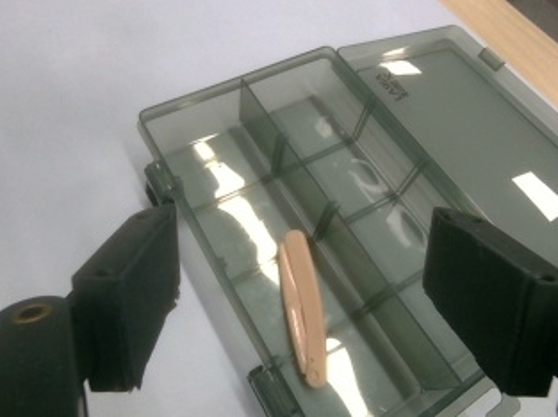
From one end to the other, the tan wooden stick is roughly 8.0 cm.
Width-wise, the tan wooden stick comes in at 1.8 cm.
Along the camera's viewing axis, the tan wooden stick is 19.7 cm out.
